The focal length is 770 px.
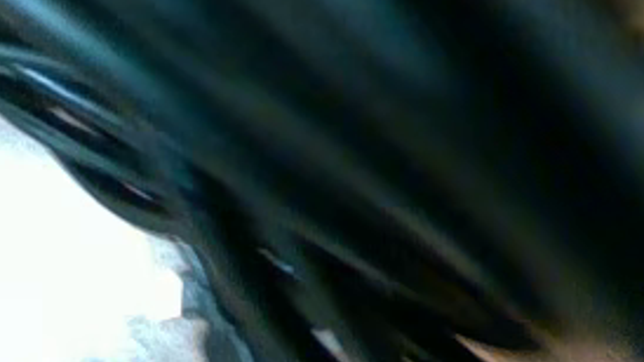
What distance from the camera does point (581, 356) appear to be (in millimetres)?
306

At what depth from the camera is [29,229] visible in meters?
0.442

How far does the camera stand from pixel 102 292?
1.322 ft

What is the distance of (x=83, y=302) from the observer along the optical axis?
1.332 ft

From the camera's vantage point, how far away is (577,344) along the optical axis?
30.8 cm

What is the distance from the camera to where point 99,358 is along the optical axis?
38.8cm

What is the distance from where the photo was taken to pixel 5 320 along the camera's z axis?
42.3 centimetres
